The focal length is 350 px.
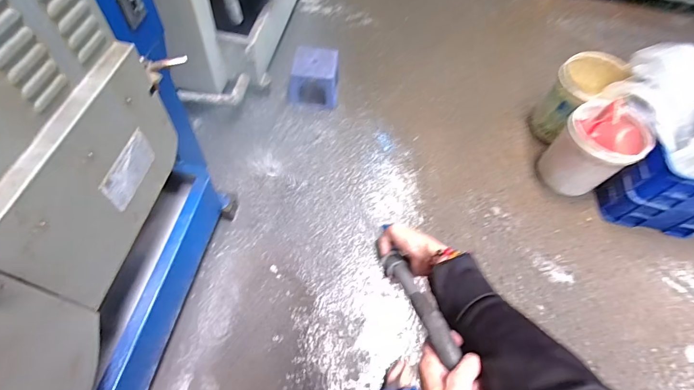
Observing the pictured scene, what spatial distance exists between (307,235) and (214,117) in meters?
0.834

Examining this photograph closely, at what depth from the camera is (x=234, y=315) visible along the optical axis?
4.354 feet

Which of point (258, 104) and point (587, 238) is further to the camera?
point (258, 104)

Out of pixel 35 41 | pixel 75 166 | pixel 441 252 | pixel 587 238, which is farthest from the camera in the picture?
pixel 587 238

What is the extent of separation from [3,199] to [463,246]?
1.492m

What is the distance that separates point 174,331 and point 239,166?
2.569ft

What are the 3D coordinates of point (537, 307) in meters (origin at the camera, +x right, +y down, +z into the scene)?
(0.770, 0.459, 1.449)

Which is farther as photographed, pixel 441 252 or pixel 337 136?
pixel 337 136

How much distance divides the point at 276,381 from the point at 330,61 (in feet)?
4.841

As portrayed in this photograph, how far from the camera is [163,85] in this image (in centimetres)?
102.4

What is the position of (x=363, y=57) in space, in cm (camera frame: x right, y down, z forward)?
(9.6, -83.2, 216.9)

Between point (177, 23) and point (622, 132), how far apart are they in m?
1.855

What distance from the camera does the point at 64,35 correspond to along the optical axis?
693 millimetres

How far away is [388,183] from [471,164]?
1.507 ft

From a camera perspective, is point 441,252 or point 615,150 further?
point 615,150

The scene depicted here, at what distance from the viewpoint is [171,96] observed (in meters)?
1.098

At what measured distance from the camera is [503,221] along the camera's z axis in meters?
1.634

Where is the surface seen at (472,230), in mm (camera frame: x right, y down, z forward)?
(552, 158, 1576)

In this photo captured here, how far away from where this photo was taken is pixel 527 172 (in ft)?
5.646

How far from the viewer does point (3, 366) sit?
51.9 centimetres

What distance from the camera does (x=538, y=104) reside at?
1.958 m

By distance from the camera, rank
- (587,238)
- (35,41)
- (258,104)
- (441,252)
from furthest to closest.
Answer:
(258,104) > (587,238) > (35,41) > (441,252)

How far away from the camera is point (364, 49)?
215.9cm
